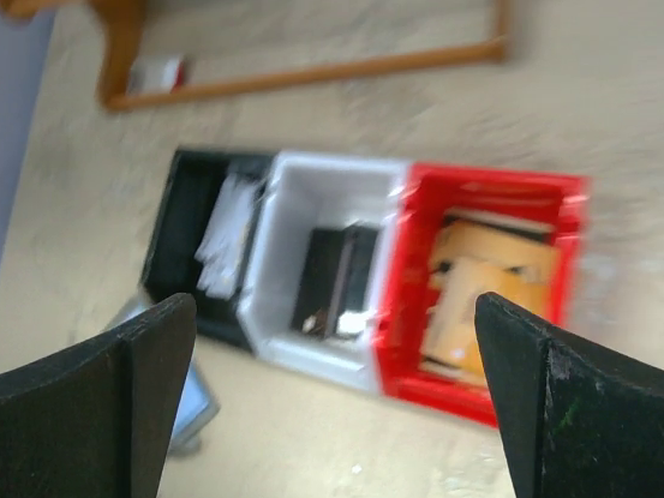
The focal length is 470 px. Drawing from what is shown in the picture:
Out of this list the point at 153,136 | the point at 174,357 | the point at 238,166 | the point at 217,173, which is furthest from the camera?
the point at 153,136

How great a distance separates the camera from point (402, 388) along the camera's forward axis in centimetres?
36.0

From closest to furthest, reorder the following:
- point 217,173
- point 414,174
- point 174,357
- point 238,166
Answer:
point 174,357
point 414,174
point 238,166
point 217,173

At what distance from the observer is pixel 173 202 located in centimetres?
46.4

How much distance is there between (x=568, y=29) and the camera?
1.331 feet

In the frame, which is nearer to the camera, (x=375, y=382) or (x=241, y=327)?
(x=375, y=382)

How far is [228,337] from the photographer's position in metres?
0.435

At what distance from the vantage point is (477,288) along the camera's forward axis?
0.379 meters

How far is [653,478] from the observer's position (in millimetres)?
65

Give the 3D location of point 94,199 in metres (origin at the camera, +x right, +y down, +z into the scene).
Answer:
(-0.314, -0.065, 0.624)

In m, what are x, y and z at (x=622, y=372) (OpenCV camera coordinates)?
(0.052, 0.022, 0.083)

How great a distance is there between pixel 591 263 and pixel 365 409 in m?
0.222

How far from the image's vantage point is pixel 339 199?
0.455m

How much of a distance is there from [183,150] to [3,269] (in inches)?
16.52

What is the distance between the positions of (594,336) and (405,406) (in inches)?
6.31

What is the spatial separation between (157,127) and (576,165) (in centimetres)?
48.0

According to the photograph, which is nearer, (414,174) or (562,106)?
(414,174)

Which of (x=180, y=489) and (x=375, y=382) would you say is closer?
(x=375, y=382)

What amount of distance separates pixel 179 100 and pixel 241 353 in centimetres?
31.9

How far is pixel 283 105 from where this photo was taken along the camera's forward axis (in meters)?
0.519

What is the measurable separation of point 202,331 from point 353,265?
16.2 cm

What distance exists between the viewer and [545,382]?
0.325 feet

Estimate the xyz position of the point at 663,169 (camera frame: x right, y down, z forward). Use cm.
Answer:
(25.3, -6.0, 35.3)
